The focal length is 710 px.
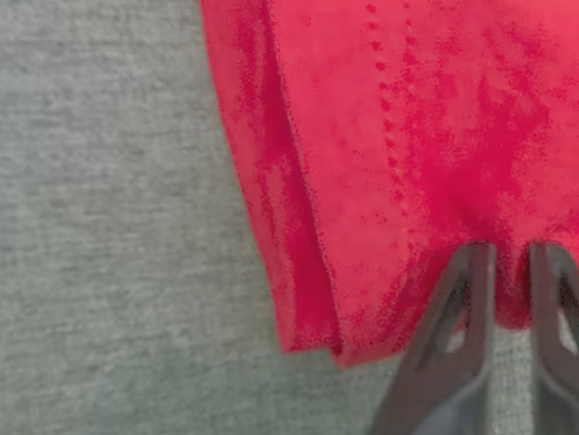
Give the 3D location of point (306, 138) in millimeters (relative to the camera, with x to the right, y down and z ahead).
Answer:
(3, -13, 114)

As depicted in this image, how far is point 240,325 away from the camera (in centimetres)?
11.3

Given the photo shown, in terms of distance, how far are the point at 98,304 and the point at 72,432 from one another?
0.059 feet

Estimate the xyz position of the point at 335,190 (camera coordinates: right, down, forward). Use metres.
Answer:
(0.008, -0.005, 0.113)

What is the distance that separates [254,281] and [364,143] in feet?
0.090

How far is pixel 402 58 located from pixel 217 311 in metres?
0.050

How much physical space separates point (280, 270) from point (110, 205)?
2.6 centimetres

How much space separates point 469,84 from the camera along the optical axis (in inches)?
4.66

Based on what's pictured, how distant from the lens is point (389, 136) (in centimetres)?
11.6

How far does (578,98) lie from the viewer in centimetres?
12.1

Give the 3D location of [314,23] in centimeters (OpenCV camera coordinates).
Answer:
(0.4, -3.1, 11.5)

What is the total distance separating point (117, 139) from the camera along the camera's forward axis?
4.40 inches

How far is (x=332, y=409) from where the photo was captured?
0.377 feet

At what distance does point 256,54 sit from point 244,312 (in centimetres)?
4.0

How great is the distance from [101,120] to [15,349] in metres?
0.034

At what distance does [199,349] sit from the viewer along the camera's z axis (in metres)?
0.112

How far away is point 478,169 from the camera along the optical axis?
0.389ft

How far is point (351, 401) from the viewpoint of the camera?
0.115 meters
